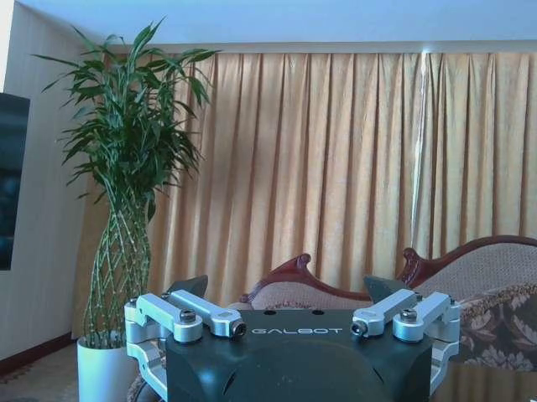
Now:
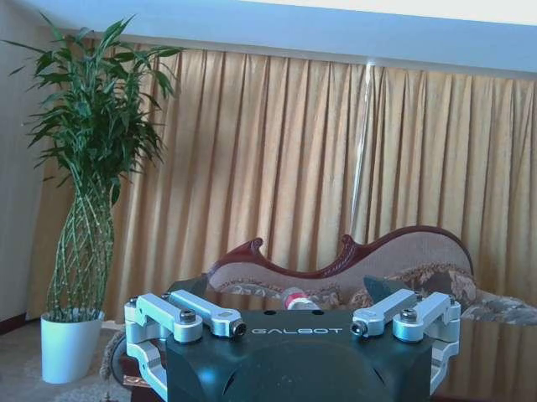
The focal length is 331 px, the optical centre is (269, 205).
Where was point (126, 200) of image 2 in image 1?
[165, 215]
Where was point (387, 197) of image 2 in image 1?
[453, 202]
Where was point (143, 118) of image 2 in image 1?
[176, 127]
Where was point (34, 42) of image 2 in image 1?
[74, 61]
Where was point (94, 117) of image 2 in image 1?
[125, 129]
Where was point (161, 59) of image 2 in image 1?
[196, 64]
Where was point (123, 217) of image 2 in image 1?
[163, 233]
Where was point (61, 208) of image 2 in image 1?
[102, 225]
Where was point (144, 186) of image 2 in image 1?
[183, 200]
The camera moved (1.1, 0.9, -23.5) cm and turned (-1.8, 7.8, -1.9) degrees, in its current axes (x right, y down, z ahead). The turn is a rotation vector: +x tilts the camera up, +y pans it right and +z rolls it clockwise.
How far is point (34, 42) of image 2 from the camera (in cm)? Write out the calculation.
Match in image 1: (74, 61)
Lens distortion: small
Corrected for the turn = (74, 61) rotated by (1.8, -7.8, 1.9) degrees = (10, 26)
Disparity in x = 10 - 34 = -24 px
Pixels from centre = 10 - 269 = -259 px
Depth = (focal length × move right - pixels from centre × move ahead) / disparity = (331 × 1.1 - (-259) × (-23.5)) / (-24) = (364.1 - 6086.5) / (-24) = -5722.4 / (-24) = 238.4 cm
